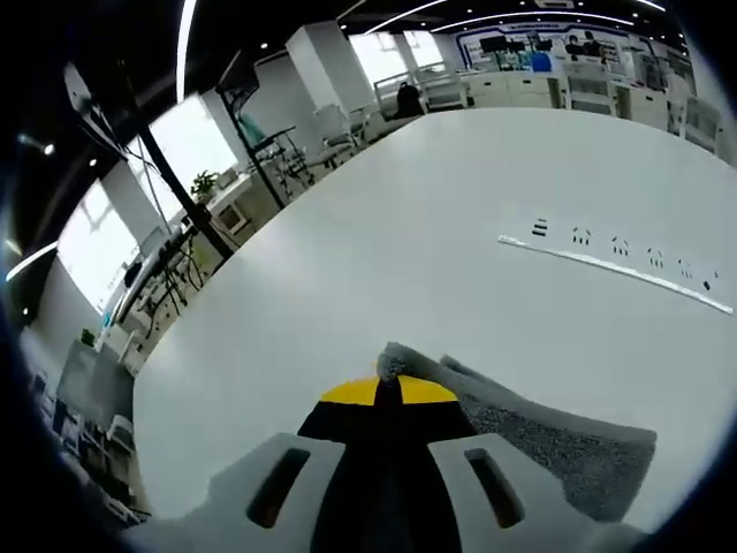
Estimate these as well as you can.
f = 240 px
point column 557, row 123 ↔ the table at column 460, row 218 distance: 419 millimeters.
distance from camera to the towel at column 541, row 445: 77 millimeters.
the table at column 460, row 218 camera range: 246 millimeters.
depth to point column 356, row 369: 166 millimeters.
